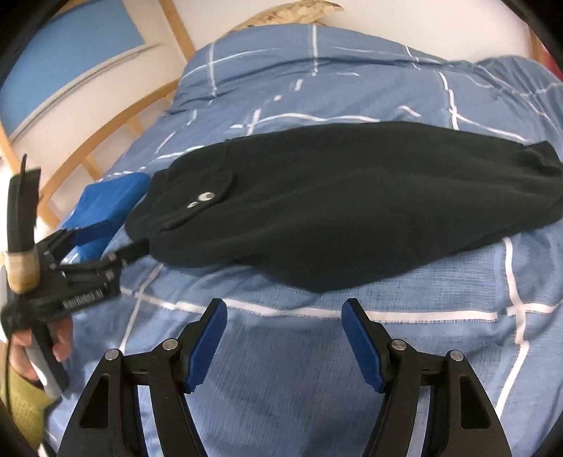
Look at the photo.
Input: Where along the depth axis is the spot at column 183, row 272, counting from the camera? No need to be exact. Answer in a sentence.
Output: From the viewpoint of this photo, the spot at column 183, row 272 is 0.19 m away.
Input: How far apart are the spot at column 183, row 272 and the spot at column 427, row 301 in real space, point to point? No need to be exact. Answer in a sentence.
Output: The distance separating the spot at column 183, row 272 and the spot at column 427, row 301 is roughly 0.20 m.
Input: In this picture, how far from the camera is the spot at column 247, row 81? No need to be exact. Answer in a sentence.
Output: The range from the camera to the spot at column 247, row 81 is 0.53 m.
Input: Which object, the spot at column 234, row 121 or the spot at column 131, row 322, has more distance to the camera? Answer in a sentence.
Output: Given the spot at column 234, row 121 and the spot at column 131, row 322, the farther one from the lens is the spot at column 234, row 121.
Input: If I'm looking through this camera, how far away is the spot at column 416, row 342? No need to be exact. Answer in a sentence.
Output: The spot at column 416, row 342 sits 0.10 m from the camera.
Input: Let me know the depth of the spot at column 130, row 308. No need to be exact. Answer in a sentence.
Output: The photo places the spot at column 130, row 308 at a depth of 0.17 m.
Input: I'd like to know the distance between the spot at column 234, row 121 and the spot at column 416, row 342. No need to be exact. Answer in a sentence.
Output: In the real scene, the spot at column 234, row 121 and the spot at column 416, row 342 are separated by 0.39 m, point to point.
Input: How far is the spot at column 427, row 301 from where the picture was taken? No need to be exact. Answer in a sentence.
Output: The spot at column 427, row 301 sits 0.11 m from the camera.
